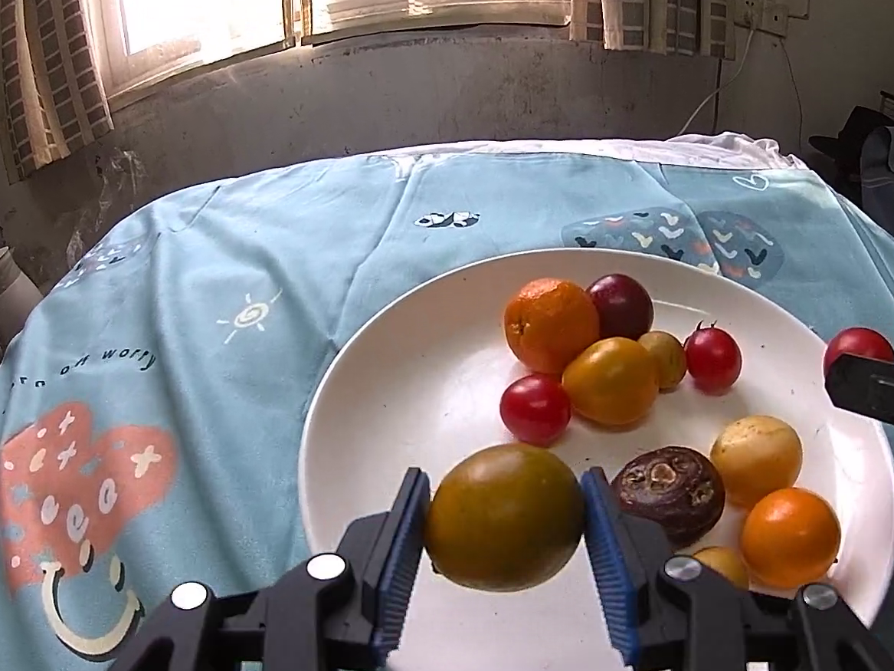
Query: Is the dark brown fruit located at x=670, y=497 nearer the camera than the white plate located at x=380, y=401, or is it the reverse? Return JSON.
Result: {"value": "dark brown fruit"}
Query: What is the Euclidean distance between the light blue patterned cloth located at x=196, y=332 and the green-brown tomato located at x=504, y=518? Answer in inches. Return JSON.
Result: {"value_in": 9.9}
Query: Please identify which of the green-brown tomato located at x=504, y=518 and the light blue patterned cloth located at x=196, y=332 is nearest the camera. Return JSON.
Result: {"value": "green-brown tomato"}
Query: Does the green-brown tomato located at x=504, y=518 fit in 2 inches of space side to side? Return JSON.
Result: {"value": true}
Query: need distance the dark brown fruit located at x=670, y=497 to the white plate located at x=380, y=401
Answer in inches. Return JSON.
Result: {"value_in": 5.1}
